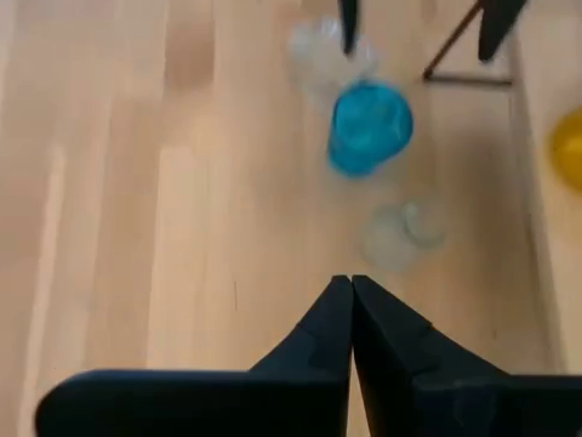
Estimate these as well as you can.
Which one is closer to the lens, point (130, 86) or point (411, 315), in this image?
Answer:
point (411, 315)
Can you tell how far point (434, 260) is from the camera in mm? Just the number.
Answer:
385
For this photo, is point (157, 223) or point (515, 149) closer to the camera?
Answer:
point (157, 223)
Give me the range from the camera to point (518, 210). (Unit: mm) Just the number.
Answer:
407
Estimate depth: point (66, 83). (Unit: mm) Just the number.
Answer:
386
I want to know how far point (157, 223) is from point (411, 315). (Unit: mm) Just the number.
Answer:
322
